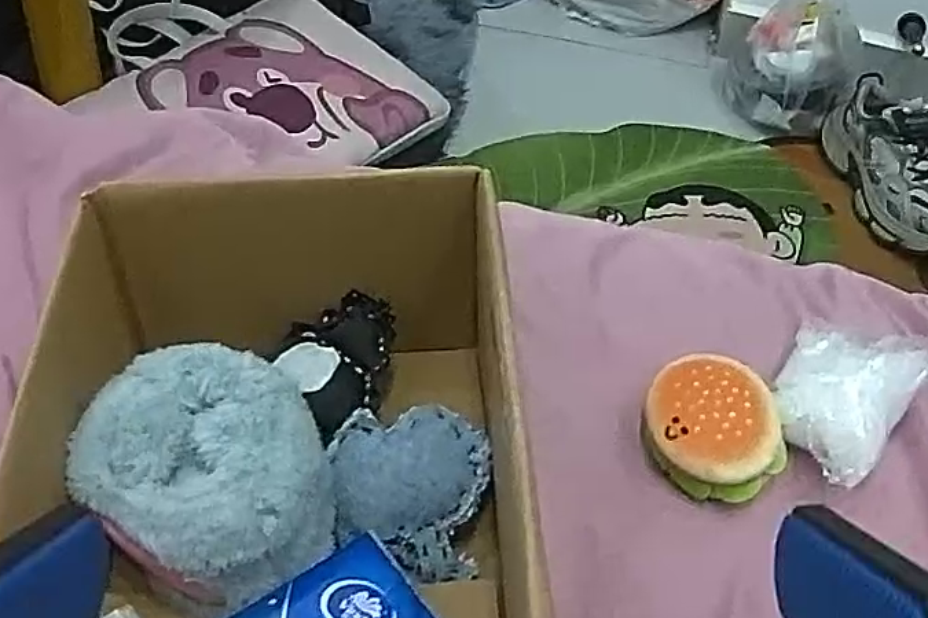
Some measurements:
[request] how wide the burger plush is? In inches, please. Round it. If something is missing from the image, reply "skip".
[reply] roughly 2 inches
[request] Give a pixel on a fluffy blue-grey plush, and its distance along the optical axis in inches. If something is missing from the image, reply "skip".
[reply] (202, 468), 12 inches
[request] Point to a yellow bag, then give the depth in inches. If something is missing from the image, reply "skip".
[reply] skip
[request] Give a pixel on a denim heart, and its distance along the optical axis in inches. If something is missing from the image, reply "skip".
[reply] (415, 482), 13 inches
